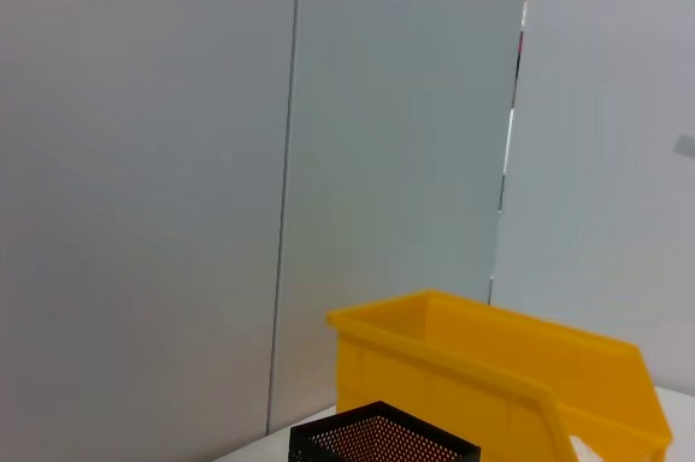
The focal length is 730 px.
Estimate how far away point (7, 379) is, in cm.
42.3
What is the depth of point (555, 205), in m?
0.871
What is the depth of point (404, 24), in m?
0.669
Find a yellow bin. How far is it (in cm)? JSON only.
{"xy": [517, 383], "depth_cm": 45.5}
